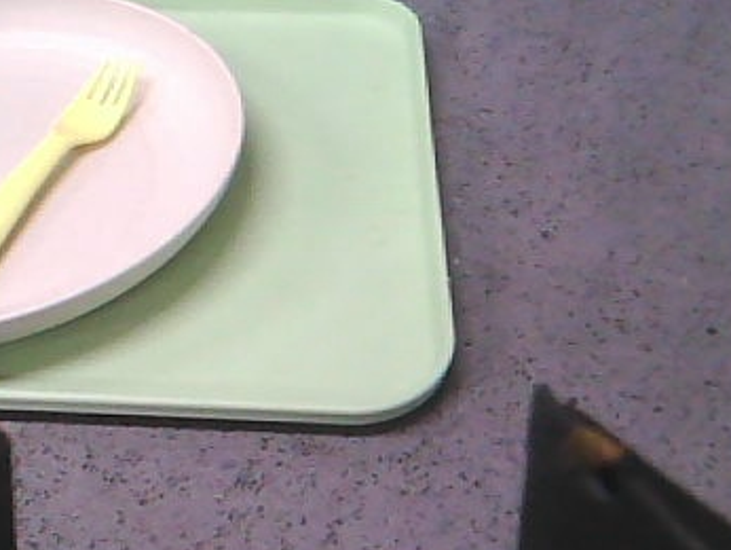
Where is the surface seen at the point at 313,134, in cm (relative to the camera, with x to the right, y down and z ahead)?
(-2.2, -5.9, 43.8)

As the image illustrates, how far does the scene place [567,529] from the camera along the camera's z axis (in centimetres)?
10.5

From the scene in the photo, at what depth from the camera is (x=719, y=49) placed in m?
0.504

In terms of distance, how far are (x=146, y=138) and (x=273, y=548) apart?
0.198 meters

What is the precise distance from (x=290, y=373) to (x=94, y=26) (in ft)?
0.699

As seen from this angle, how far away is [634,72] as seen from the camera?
487 millimetres

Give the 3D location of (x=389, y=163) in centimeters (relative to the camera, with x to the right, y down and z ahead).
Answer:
(1.0, -4.5, 42.5)

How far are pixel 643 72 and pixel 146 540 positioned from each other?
315mm

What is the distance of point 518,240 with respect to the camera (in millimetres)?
399

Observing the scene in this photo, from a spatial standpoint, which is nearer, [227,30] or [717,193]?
[717,193]

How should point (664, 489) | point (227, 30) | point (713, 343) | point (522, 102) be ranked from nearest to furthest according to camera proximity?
point (664, 489) → point (713, 343) → point (522, 102) → point (227, 30)

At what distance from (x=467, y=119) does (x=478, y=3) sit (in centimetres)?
10.4

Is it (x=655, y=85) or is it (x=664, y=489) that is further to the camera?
(x=655, y=85)

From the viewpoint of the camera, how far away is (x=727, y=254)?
0.399 metres

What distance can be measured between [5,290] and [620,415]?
210 mm

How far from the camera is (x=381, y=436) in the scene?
0.329 metres

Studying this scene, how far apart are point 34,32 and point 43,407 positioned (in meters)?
0.220

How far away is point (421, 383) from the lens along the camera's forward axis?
33.2 cm

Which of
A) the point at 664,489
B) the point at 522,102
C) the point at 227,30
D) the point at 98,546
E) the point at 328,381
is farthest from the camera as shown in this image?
the point at 227,30

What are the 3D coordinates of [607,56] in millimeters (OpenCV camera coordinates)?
(111, -102, 497)

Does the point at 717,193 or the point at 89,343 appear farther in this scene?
the point at 717,193

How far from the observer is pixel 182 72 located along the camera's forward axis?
437mm

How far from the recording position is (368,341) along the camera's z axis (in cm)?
35.3
